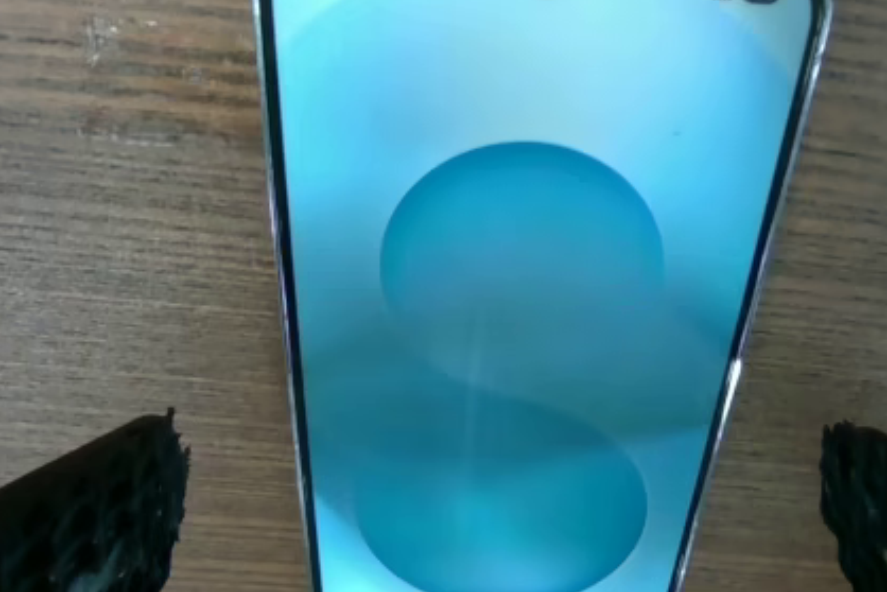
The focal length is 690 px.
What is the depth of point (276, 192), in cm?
9.6
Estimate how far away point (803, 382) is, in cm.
12.3
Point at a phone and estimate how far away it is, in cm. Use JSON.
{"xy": [537, 83], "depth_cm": 9.0}
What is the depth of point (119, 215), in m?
0.10
